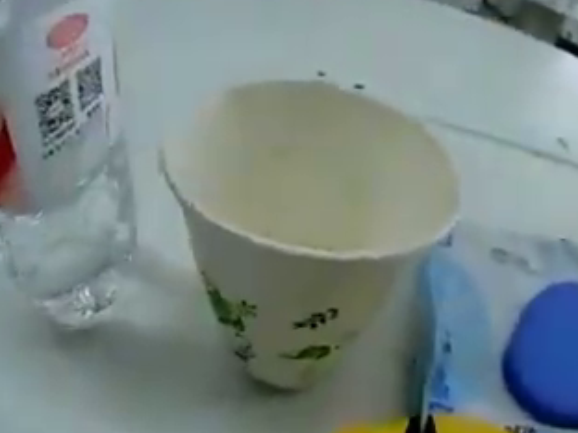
Is the paper cup at (x=308, y=224) out past 7 cm from the camera? True or false?
true
Is the spot at (x=490, y=295) out past 24 cm from the camera? True or false?
false
Is the spot at (x=432, y=117) out past 13 cm from the camera? True or false?
true
Is the spot at (x=462, y=34) out past 20 cm from the camera? True or false?
true
Is the spot at (x=126, y=291) out past 7.5 cm from the camera? True or false?
true
Is the spot at (x=75, y=339) out past 24 cm from the camera? True or false?
false
